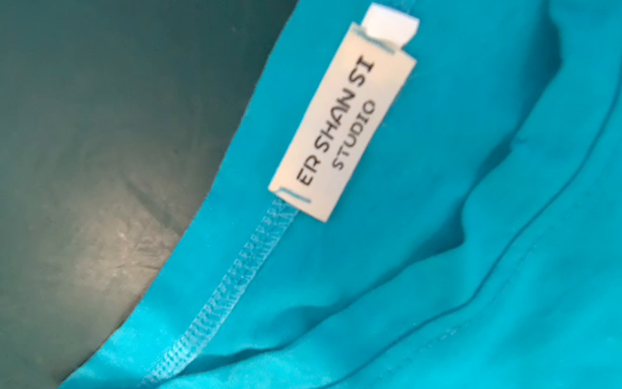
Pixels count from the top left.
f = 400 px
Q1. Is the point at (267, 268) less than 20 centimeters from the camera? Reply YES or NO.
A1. YES.

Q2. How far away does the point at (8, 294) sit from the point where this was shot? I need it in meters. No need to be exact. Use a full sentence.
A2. From where the picture was taken, the point at (8, 294) is about 0.11 meters away.

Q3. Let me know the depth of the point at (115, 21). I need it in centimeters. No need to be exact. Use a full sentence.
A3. Looking through the camera, the point at (115, 21) is about 9 centimeters away.

